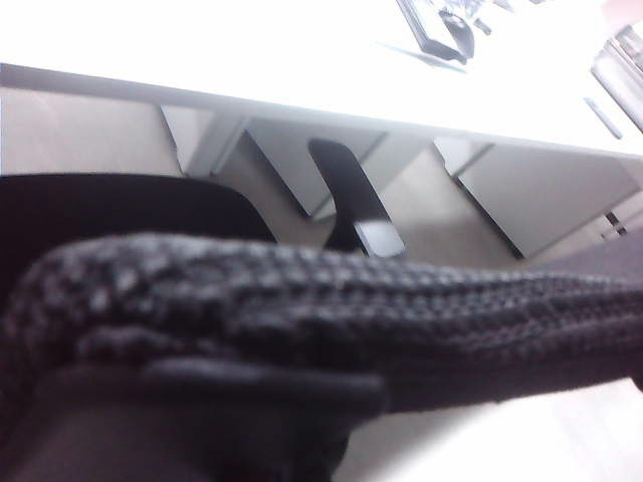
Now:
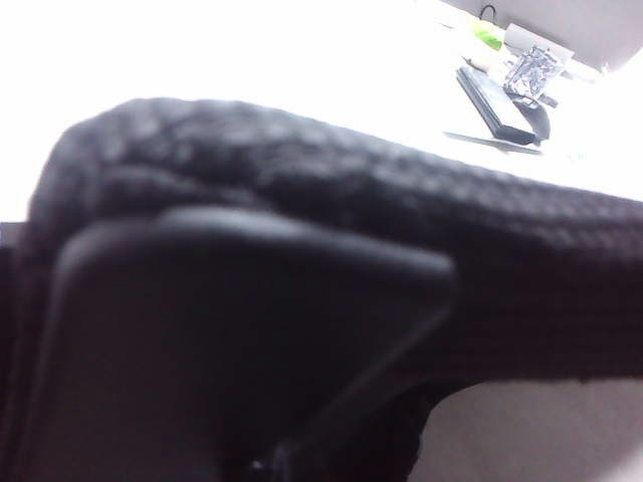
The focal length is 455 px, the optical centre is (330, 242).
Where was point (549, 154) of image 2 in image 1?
[473, 73]
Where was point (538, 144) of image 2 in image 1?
[463, 62]
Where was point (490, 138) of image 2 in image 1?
[418, 51]
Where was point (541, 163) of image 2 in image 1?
[465, 81]
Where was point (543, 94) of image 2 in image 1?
[477, 20]
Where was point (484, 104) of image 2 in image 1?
[414, 19]
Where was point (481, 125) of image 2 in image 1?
[410, 36]
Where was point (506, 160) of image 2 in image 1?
[433, 74]
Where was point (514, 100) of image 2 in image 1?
[445, 19]
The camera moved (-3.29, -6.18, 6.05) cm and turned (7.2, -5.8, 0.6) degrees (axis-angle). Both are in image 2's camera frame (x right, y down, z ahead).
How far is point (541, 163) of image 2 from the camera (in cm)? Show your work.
Match in image 1: (465, 81)
Lens distortion: small
Without the rotation = (465, 81) rotated by (-7.2, 5.8, -0.6) degrees = (509, 137)
Disparity in x = 509 - 541 = -32 px
Pixels from centre = 509 - 330 = 179 px
Depth = (focal length * move right - pixels from centre * move ahead) / disparity = (455 * (-3.29) - 179 * 6.05) / (-32) = (-1496.95 - 1082.95) / (-32) = -2579.9 / (-32) = 80.6 cm
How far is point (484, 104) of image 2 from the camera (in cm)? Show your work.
Match in image 1: (414, 19)
Lens distortion: small
Without the rotation = (414, 19) rotated by (-7.2, 5.8, -0.6) degrees = (455, 81)
Disparity in x = 455 - 484 = -29 px
Pixels from centre = 455 - 330 = 125 px
Depth = (focal length * move right - pixels from centre * move ahead) / disparity = (455 * (-3.29) - 125 * 6.05) / (-29) = (-1496.95 - 756.25) / (-29) = -2253.2 / (-29) = 77.7 cm
